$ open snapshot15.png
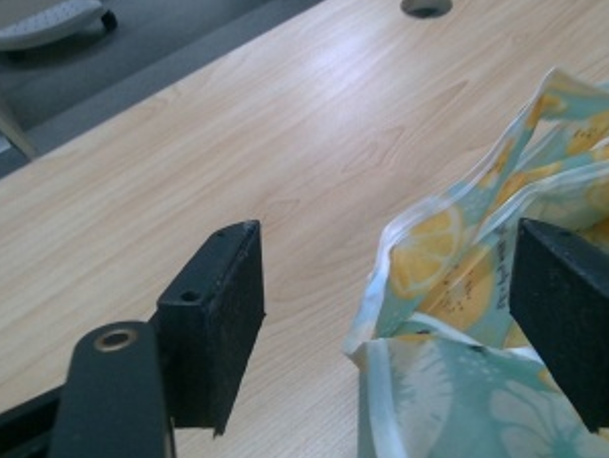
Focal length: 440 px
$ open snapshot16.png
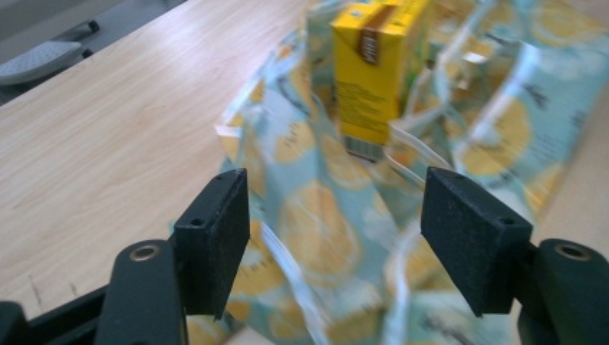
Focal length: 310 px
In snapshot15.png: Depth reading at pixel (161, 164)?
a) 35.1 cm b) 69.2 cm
a
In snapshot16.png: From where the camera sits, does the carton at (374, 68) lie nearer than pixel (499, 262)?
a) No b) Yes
a
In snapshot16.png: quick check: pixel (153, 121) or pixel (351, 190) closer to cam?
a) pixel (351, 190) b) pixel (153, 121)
a
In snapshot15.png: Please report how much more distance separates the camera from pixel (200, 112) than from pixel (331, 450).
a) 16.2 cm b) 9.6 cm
a
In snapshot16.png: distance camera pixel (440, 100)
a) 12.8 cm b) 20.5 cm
b
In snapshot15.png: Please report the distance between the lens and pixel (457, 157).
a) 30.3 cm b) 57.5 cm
a
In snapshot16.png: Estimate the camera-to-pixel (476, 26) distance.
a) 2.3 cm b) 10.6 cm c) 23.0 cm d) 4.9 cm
c
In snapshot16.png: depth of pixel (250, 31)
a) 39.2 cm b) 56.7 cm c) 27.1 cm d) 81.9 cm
a
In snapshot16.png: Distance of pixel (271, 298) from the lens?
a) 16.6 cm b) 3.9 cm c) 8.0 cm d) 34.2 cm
a
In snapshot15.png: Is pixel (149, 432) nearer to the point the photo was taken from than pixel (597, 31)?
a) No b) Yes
b
